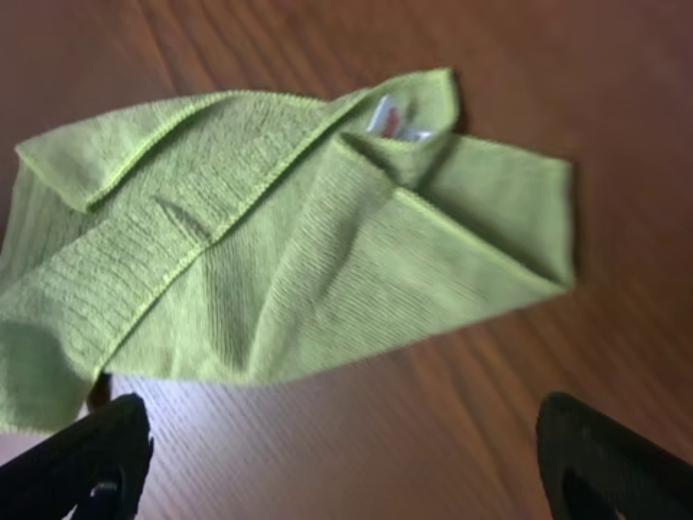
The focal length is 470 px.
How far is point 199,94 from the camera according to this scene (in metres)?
0.243

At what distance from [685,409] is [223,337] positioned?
0.220 m

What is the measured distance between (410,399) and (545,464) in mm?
144

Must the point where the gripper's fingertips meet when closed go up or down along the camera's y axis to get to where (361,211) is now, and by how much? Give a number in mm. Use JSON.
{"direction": "up", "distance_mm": 58}

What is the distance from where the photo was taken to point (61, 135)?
0.256 metres

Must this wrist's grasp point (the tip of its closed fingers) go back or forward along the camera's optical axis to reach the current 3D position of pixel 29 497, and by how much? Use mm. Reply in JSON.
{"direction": "back", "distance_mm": 33}

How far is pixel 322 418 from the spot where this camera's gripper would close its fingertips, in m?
0.150

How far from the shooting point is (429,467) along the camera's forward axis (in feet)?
0.753

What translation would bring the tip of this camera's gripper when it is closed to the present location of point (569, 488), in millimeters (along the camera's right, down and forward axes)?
(40, 4, -16)

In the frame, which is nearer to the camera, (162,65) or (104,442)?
(104,442)

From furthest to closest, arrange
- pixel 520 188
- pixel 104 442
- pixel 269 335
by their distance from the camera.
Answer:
pixel 269 335 > pixel 520 188 > pixel 104 442

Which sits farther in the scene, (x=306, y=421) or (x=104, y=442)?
(x=306, y=421)

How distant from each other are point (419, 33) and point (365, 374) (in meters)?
0.169

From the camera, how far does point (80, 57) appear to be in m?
0.256

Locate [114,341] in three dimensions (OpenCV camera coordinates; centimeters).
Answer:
(-12.6, 4.4, 25.1)

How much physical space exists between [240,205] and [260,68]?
0.235 feet

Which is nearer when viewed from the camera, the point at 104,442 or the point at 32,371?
the point at 104,442

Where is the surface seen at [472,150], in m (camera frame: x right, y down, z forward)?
(0.060, -0.052, 0.224)

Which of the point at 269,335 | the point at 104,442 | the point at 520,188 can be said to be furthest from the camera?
the point at 269,335

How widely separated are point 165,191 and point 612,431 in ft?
0.746

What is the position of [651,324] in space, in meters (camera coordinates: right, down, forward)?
(0.138, 0.029, 0.213)

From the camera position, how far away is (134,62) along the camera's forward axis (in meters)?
0.251

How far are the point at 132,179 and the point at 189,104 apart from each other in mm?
52

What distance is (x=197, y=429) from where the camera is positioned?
9.79 inches

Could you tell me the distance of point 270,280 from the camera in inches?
9.45

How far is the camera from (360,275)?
233mm

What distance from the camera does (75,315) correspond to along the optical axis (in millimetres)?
253
